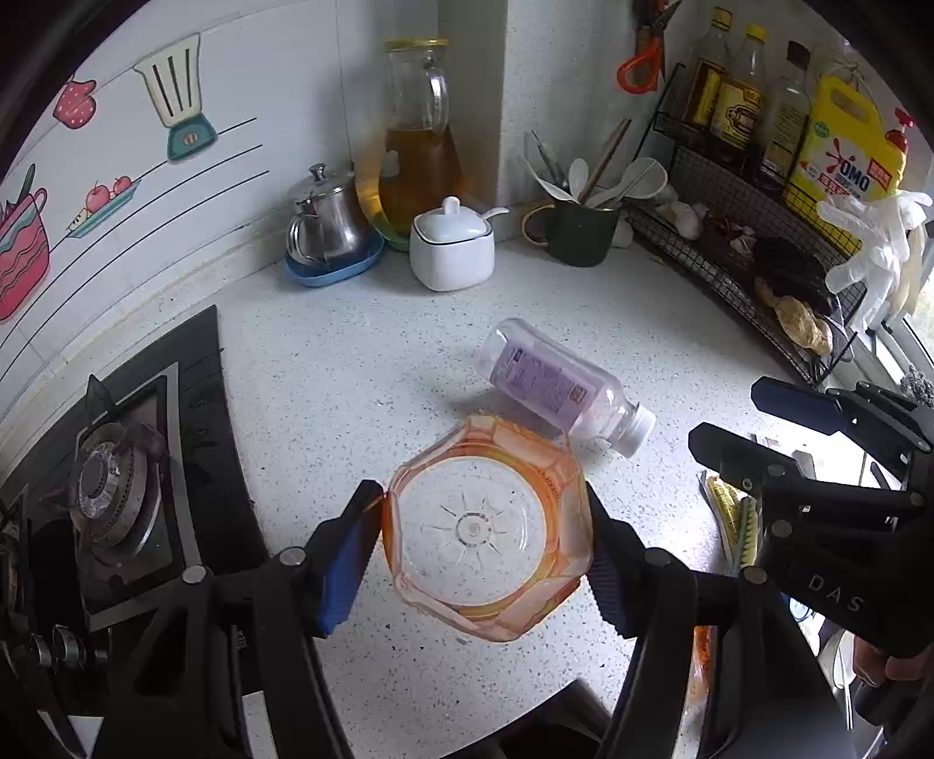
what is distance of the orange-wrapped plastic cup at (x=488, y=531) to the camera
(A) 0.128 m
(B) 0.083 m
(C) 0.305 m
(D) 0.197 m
B
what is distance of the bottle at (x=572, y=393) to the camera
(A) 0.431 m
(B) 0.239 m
B
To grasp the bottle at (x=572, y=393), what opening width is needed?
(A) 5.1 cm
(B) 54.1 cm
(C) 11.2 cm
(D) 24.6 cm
A
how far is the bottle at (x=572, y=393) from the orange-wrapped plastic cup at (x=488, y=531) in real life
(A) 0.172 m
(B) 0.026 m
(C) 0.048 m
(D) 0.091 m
A
